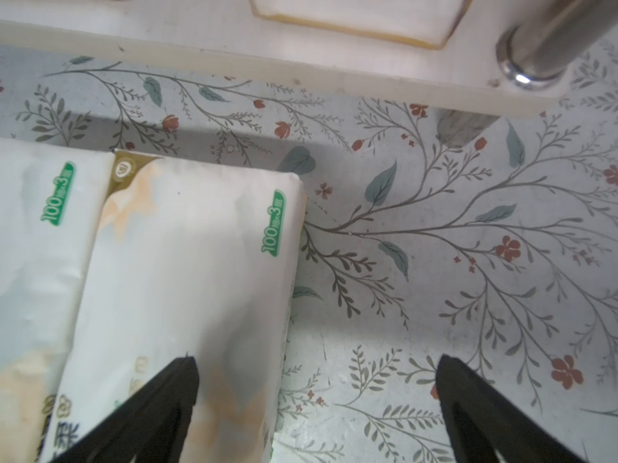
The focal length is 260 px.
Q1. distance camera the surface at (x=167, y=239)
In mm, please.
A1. 114

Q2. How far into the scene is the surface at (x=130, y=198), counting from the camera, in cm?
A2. 11.8

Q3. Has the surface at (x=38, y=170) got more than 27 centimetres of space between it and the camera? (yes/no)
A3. no

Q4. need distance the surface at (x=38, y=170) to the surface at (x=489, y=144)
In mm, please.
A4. 260

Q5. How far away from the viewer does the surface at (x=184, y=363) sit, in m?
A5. 0.095

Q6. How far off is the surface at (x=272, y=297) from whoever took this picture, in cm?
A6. 11.3

